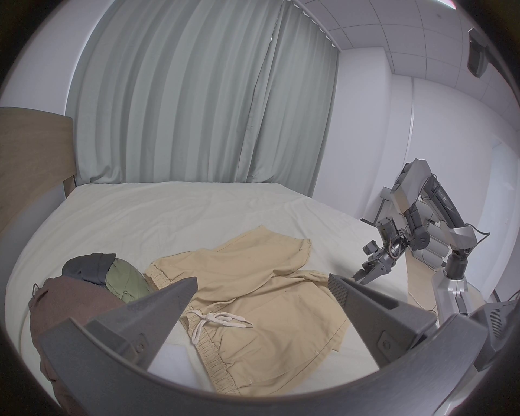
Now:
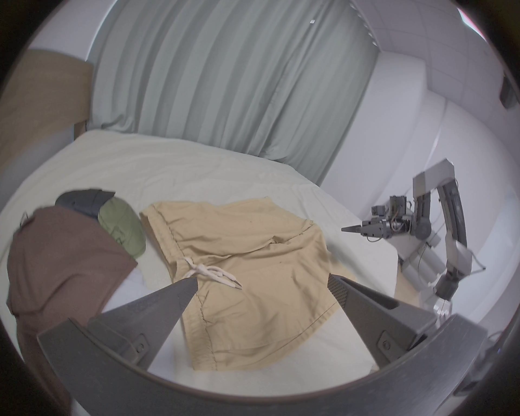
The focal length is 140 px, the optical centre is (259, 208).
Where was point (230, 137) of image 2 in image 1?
[216, 169]
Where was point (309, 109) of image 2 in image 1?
[284, 125]
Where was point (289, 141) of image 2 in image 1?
[272, 161]
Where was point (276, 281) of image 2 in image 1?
[285, 311]
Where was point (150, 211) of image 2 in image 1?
[152, 271]
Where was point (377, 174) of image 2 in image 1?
[364, 170]
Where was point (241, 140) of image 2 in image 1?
[226, 170]
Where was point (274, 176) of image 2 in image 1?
[265, 200]
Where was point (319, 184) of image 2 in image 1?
[311, 195]
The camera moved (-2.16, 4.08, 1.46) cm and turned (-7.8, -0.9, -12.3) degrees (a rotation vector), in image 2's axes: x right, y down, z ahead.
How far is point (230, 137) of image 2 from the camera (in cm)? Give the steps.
Same point in image 1: (216, 169)
Lens distortion: too large to triangulate
Depth ≈ 117.7 cm
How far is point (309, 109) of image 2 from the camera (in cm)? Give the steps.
Same point in image 1: (284, 125)
Lens distortion: too large to triangulate
Depth ≈ 127.9 cm
